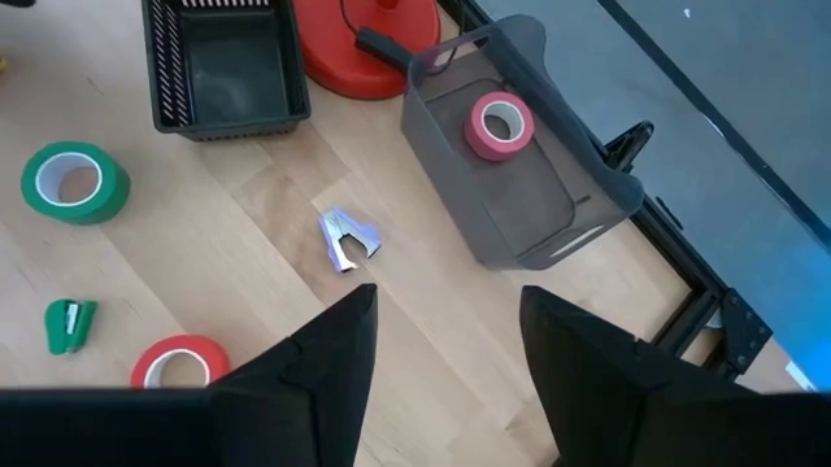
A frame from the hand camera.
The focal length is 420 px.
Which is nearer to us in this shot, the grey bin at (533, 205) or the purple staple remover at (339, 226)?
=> purple staple remover
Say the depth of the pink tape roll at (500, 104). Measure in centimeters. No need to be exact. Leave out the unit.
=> 40
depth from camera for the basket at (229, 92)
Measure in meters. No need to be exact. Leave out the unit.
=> 0.38
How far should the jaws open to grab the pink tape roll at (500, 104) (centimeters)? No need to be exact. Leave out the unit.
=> 7
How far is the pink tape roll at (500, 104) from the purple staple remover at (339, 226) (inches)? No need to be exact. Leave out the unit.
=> 8
